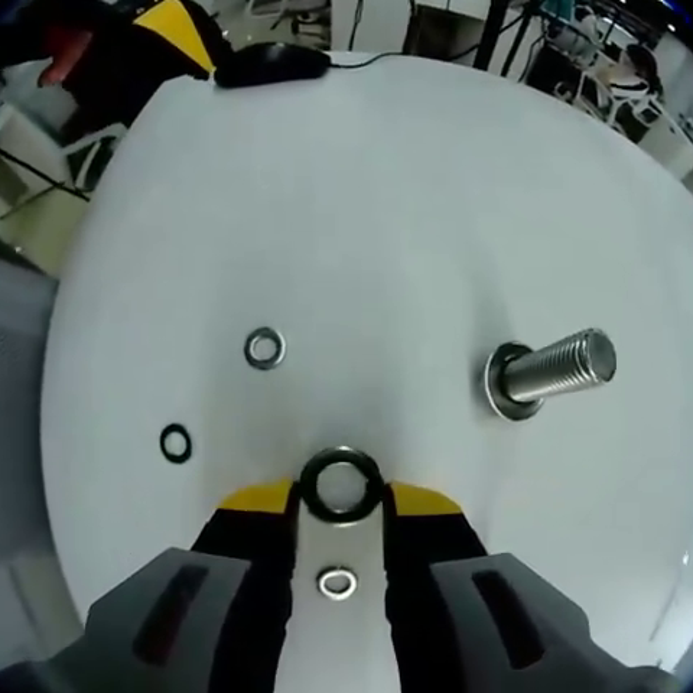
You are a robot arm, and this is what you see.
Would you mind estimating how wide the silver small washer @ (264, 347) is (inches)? 0.8
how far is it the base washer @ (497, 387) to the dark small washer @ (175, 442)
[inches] 5.7
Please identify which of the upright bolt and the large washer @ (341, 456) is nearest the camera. upright bolt
